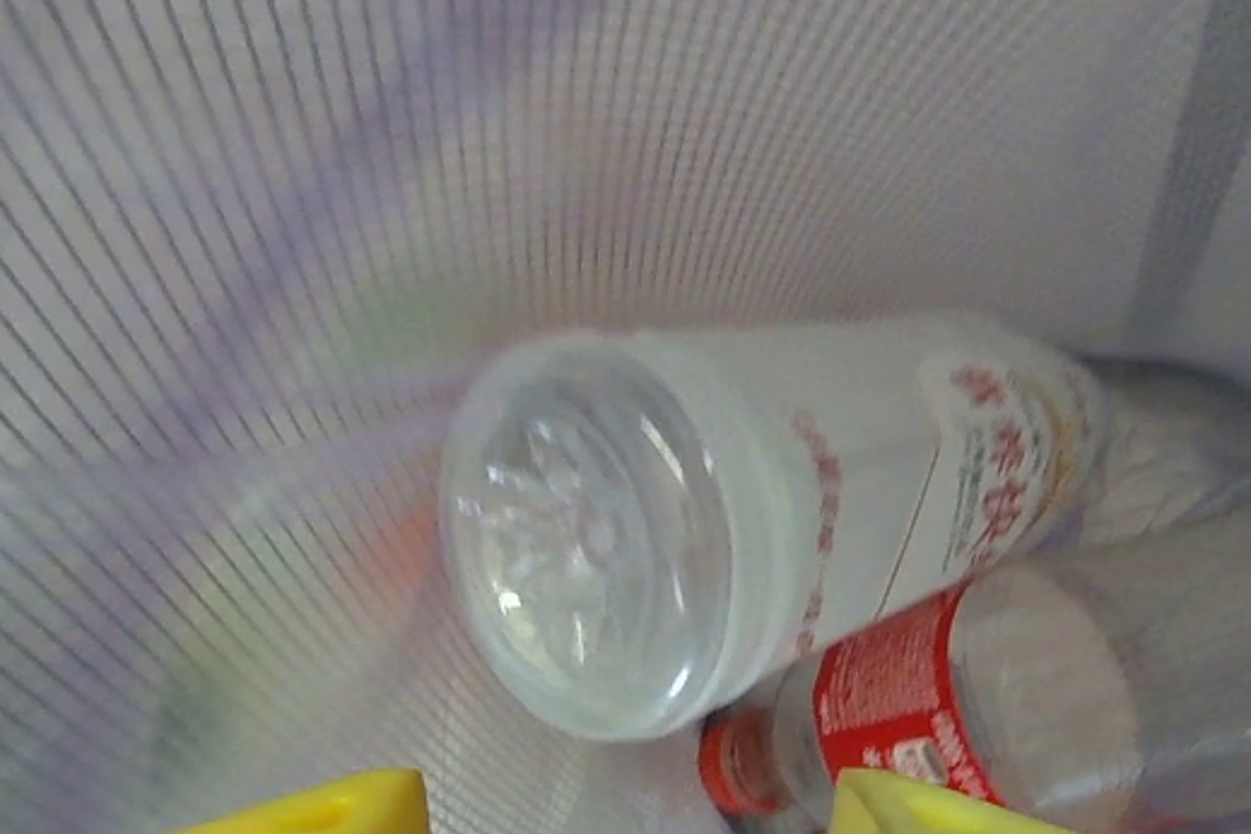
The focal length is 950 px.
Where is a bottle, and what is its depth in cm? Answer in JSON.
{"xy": [678, 512], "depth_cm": 14.1}
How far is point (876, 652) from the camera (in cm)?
22.6
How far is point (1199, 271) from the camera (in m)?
0.20
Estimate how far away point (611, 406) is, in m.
0.15
